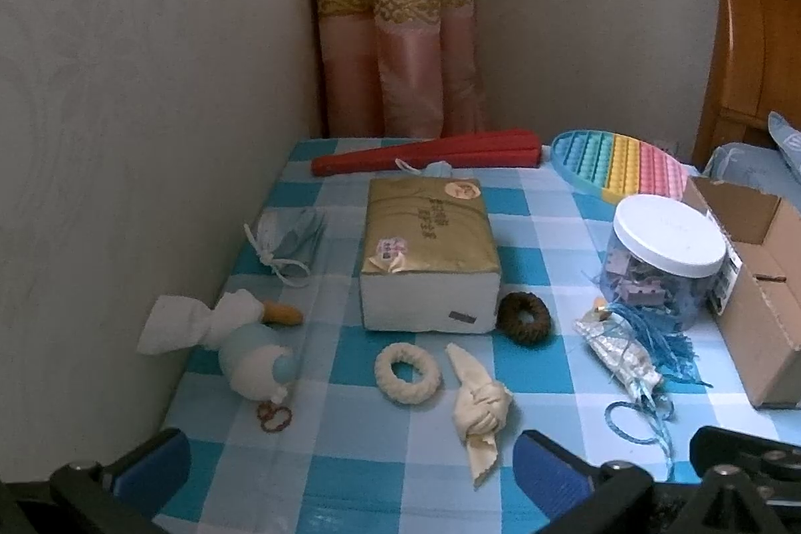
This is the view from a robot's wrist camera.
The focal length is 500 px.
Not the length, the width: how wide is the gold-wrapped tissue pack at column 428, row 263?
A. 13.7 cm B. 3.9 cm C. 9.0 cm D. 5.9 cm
C. 9.0 cm
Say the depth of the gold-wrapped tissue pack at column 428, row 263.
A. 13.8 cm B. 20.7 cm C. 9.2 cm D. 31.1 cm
D. 31.1 cm
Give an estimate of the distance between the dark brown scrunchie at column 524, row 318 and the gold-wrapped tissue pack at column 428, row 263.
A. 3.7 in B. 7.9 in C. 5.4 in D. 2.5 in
A. 3.7 in
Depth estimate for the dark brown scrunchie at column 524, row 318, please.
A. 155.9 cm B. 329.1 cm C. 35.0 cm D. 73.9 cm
C. 35.0 cm
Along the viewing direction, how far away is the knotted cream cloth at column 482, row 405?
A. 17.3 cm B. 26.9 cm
B. 26.9 cm
